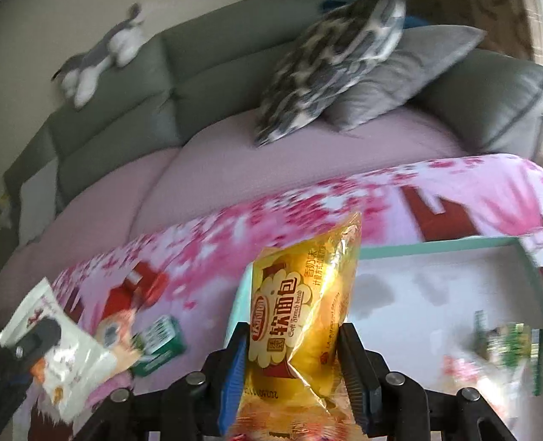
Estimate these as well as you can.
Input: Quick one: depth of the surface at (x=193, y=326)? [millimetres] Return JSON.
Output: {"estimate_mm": 270}
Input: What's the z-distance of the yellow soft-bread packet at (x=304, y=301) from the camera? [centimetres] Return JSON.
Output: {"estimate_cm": 9.9}
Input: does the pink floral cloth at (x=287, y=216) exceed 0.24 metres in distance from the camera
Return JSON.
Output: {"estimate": true}
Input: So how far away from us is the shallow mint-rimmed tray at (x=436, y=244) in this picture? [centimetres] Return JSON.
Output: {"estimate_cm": 21.7}
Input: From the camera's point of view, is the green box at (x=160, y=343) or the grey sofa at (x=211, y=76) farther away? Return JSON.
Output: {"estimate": "grey sofa"}
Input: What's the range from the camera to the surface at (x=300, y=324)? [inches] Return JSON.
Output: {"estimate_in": 3.7}
